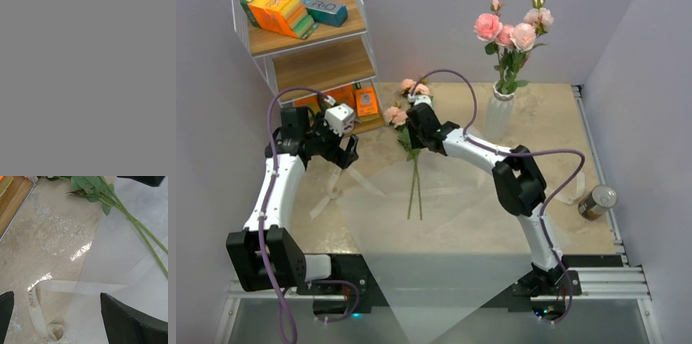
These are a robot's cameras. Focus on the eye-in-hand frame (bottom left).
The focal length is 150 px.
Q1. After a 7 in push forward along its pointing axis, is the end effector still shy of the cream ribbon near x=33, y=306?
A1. no

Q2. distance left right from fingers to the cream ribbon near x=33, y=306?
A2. left 2.2 in

